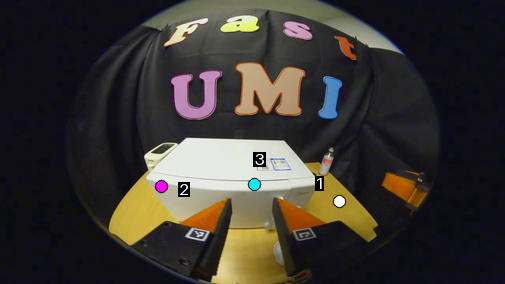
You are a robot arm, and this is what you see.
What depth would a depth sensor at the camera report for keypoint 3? The z-distance from the camera to keypoint 3 is 9.2 in.
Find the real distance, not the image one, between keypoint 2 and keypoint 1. Keypoint 2 and keypoint 1 sit about 26.0 in from each other.
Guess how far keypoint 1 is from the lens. The depth of keypoint 1 is 16.5 in.
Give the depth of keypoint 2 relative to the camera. Along the camera's viewing axis, keypoint 2 is 8.1 in out.
